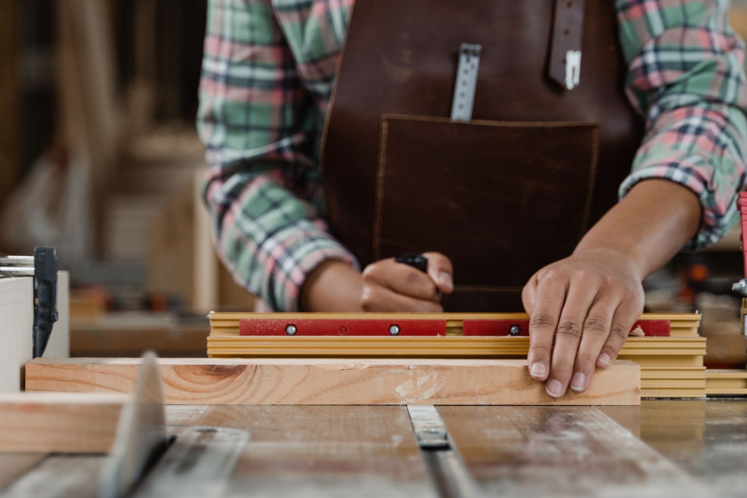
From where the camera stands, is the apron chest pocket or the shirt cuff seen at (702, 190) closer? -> the shirt cuff
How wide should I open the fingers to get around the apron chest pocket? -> 20.1 cm
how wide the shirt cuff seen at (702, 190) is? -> I'd put it at 9.9 cm.
